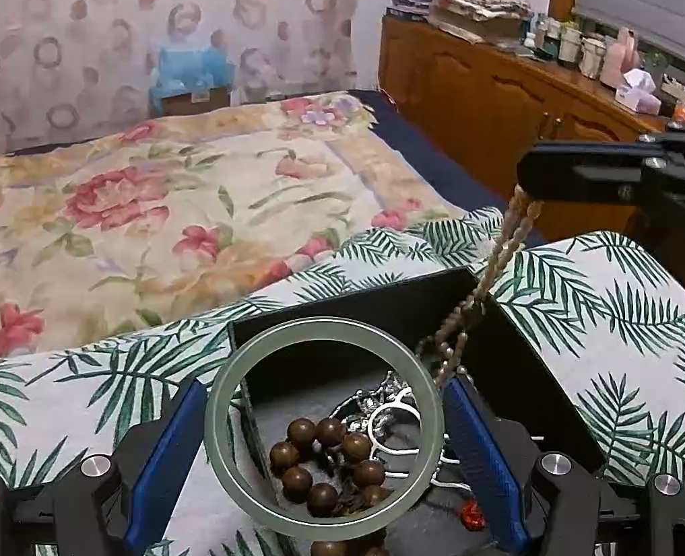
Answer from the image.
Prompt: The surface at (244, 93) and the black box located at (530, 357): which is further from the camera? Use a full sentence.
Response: Comparing the black box located at (530, 357) and the surface at (244, 93), the more distant object is the surface at (244, 93).

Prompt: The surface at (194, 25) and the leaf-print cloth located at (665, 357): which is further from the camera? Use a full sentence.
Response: Comparing the leaf-print cloth located at (665, 357) and the surface at (194, 25), the more distant object is the surface at (194, 25).

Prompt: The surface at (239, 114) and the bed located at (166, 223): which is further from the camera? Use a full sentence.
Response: Comparing the bed located at (166, 223) and the surface at (239, 114), the more distant object is the surface at (239, 114).

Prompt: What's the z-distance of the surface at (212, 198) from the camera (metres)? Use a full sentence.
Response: The surface at (212, 198) has a depth from the camera of 0.859 metres.

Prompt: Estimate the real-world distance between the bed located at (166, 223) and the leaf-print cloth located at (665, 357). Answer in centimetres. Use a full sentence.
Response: From the bed located at (166, 223) to the leaf-print cloth located at (665, 357) it is 82.9 centimetres.

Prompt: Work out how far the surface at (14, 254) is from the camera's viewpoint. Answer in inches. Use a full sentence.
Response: The surface at (14, 254) lies at roughly 26.7 inches from the camera.

